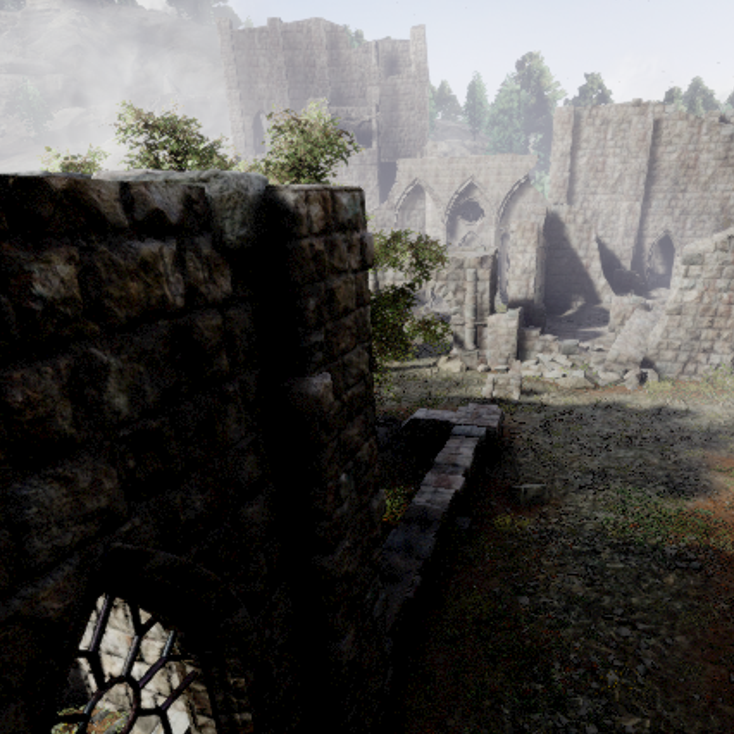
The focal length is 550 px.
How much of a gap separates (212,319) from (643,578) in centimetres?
947

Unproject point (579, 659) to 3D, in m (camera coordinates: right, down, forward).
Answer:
(3.24, 4.44, 7.73)

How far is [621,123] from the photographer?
37.3 m

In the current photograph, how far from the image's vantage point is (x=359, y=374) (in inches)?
206

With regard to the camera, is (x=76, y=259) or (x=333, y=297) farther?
(x=333, y=297)

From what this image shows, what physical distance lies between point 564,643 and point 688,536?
15.1 feet

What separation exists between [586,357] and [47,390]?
23008 mm

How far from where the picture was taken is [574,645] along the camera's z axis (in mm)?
8030

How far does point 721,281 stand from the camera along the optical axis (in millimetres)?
20166

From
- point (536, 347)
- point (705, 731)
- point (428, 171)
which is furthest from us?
point (428, 171)

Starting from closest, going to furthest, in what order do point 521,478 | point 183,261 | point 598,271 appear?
point 183,261 < point 521,478 < point 598,271

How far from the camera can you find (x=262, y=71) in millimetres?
60320

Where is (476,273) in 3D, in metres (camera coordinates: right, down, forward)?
(4.74, -3.94, 23.85)

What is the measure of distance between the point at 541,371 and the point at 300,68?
49.6 meters

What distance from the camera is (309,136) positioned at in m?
10.2

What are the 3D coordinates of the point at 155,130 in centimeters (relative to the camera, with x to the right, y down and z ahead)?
(-407, -456, 1175)

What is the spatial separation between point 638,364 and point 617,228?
21086mm

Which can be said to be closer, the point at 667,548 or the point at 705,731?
the point at 705,731

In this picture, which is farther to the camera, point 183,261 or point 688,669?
point 688,669

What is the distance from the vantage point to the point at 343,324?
15.9 feet

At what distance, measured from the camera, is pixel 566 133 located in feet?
126

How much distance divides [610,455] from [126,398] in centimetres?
1451

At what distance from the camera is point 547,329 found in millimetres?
28936
